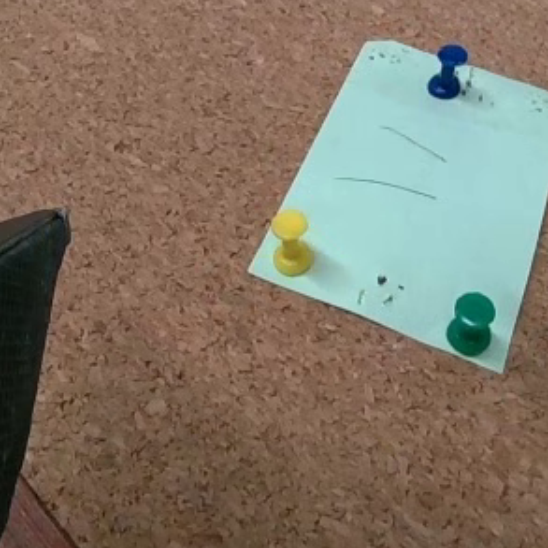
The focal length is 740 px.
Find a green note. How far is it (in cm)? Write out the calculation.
Pixel: (418, 199)
Edge pixels: (311, 146), (538, 238)
Apparent size = √((538 - 311)² + (238 - 146)²) = 245 px
Physical size ≈ 5.0 cm
Distance = focal length · physical size / apparent size = 740 · 5.0 / 245 = 15.1 cm
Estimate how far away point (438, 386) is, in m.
0.13
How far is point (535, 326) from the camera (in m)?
0.14
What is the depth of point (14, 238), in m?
0.09
